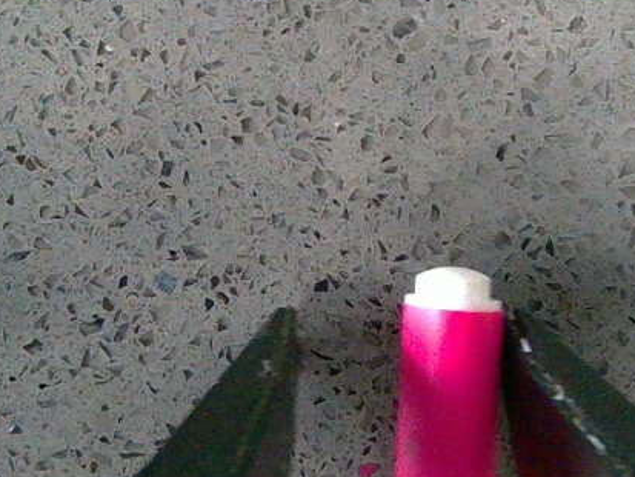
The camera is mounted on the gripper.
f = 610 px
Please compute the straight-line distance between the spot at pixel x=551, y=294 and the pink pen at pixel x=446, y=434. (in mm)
32 millimetres
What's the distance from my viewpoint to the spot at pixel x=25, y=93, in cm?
Maybe 11 centimetres.
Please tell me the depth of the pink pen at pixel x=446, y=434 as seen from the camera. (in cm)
It's roughly 9 centimetres from the lens.
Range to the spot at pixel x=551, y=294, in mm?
Roughly 105 millimetres.
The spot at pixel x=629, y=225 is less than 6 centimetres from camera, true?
No.
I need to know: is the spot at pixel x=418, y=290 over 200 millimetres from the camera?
No.
